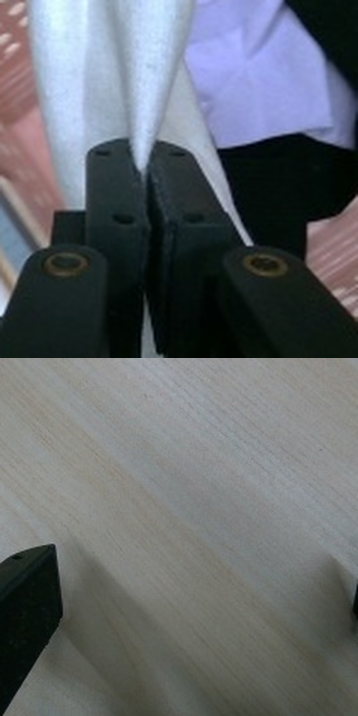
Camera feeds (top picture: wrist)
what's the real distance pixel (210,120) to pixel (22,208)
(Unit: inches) roughly 4 in
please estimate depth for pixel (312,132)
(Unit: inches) roughly 11 in
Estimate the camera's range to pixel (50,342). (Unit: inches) roughly 2 in
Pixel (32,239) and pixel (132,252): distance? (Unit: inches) roughly 6 in
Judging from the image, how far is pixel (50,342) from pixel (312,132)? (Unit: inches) roughly 10 in
